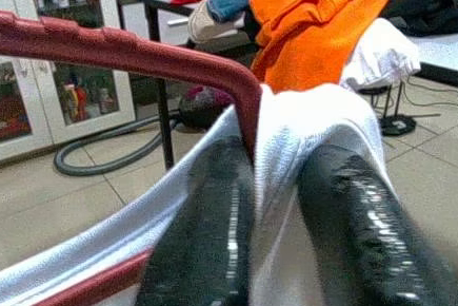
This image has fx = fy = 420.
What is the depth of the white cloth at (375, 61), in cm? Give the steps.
Actual size ≈ 7.5 cm
Edges: (356, 45), (397, 81)
Apparent size = sqrt((397 - 356)^2 + (81 - 45)^2) = 55 px
Distance = focal length * actual size / apparent size = 420 * 7.5 / 55 = 57.3 cm
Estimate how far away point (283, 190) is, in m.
0.090
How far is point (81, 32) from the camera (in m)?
0.081
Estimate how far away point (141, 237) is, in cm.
11.1
